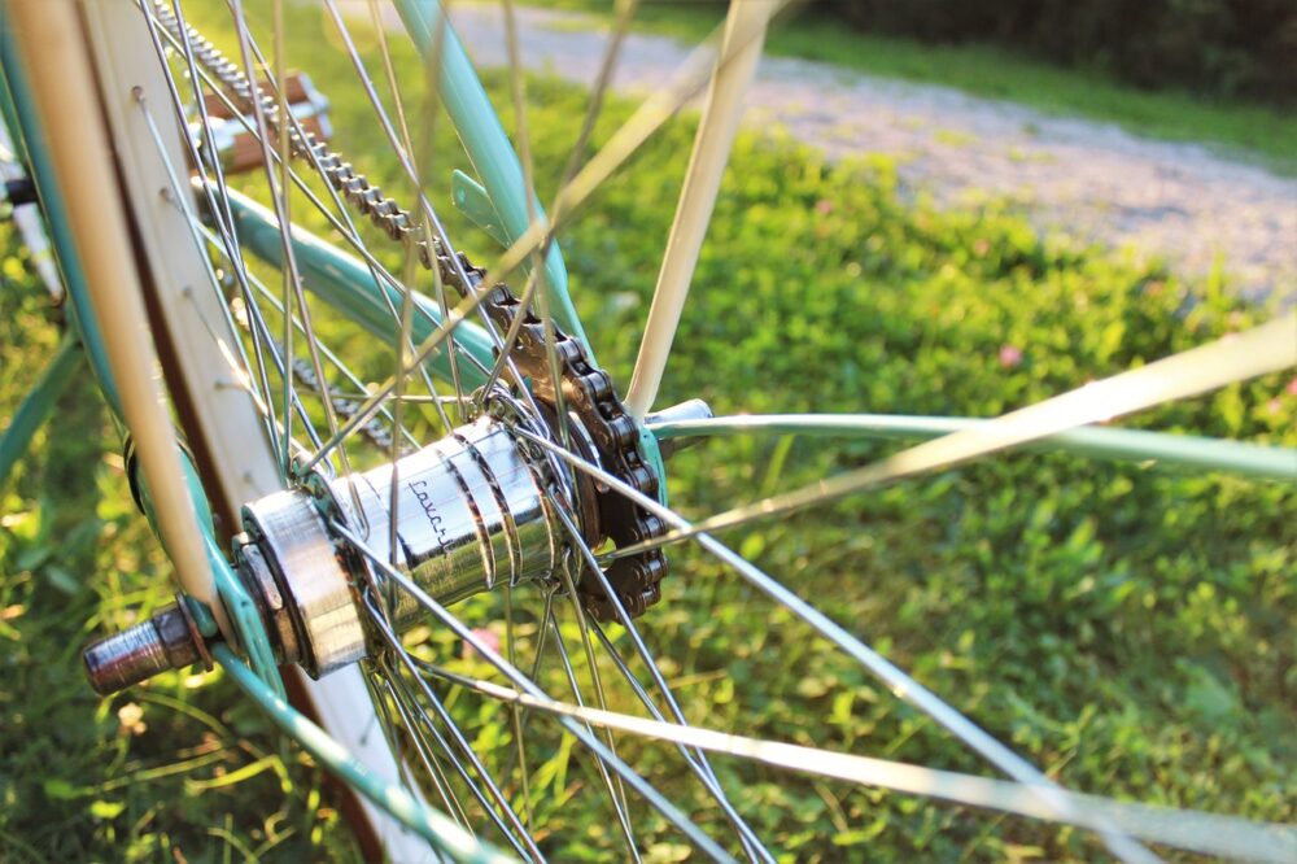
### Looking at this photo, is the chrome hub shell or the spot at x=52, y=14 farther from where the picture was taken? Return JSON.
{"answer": "chrome hub shell"}

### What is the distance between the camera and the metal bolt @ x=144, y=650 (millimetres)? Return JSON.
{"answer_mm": 352}

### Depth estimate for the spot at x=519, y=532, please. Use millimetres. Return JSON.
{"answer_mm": 363}

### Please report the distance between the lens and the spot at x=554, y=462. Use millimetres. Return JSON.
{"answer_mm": 368}

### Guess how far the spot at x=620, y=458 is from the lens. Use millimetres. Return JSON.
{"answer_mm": 369}

